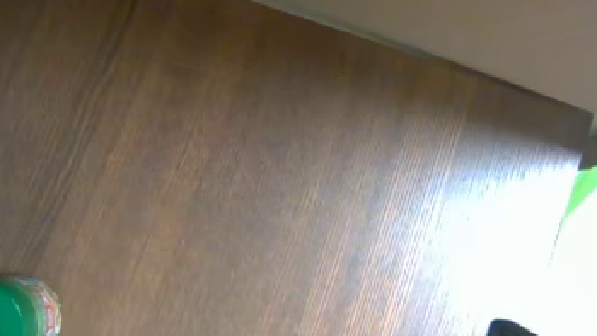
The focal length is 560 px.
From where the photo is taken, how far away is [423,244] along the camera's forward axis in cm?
47.1

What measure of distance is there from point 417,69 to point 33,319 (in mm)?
361

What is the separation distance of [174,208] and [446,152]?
227 millimetres

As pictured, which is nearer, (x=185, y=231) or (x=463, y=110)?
(x=185, y=231)

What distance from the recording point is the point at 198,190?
0.46m

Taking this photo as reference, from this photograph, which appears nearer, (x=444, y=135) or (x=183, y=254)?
(x=183, y=254)

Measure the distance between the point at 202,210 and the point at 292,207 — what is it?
0.07 m

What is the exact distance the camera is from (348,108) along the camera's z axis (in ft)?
1.56

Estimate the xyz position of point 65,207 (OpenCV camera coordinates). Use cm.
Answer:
(-19.5, 3.4, 44.1)

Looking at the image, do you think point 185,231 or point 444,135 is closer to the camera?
point 185,231

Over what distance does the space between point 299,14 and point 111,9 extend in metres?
0.17

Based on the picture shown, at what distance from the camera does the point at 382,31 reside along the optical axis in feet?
1.54

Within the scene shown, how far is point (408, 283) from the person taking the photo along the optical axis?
1.528 feet

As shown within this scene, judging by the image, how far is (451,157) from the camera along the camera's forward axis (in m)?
0.48

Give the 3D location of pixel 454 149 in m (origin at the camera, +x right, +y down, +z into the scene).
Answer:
(0.125, -0.016, 0.483)

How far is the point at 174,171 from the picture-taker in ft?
1.49

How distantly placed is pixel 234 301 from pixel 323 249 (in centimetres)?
8.3

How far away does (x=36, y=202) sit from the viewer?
43.9 centimetres

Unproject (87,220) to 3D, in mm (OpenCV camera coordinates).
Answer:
(-175, 45, 442)

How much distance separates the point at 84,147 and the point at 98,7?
0.13 metres

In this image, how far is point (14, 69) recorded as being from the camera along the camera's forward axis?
44.9 cm
